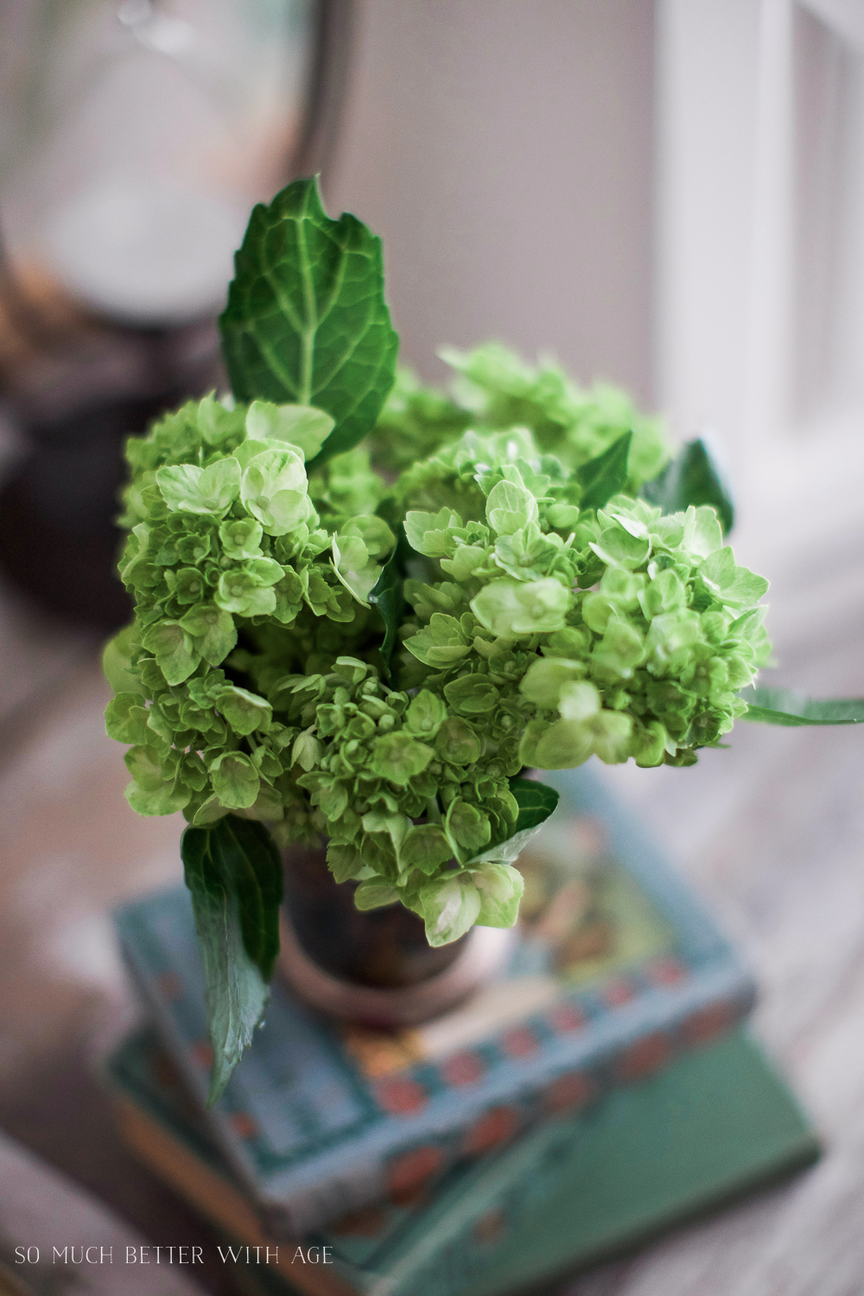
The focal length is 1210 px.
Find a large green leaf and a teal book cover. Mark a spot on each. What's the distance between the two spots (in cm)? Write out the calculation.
Large green leaf: pixel (310, 315), depth: about 32.5 cm
Teal book cover: pixel (469, 1059), depth: about 41.9 cm
Gap across the image: about 23.6 cm
Depth gap = 41.9 - 32.5 = 9.4 cm
Total distance = sqrt(gap across the image^2 + depth gap^2) = sqrt(23.6^2 + 9.4^2) = 25.4 cm
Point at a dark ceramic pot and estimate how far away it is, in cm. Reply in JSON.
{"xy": [373, 951], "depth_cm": 39.5}
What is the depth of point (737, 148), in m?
0.516
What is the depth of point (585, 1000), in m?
0.437
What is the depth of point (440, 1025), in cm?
42.9
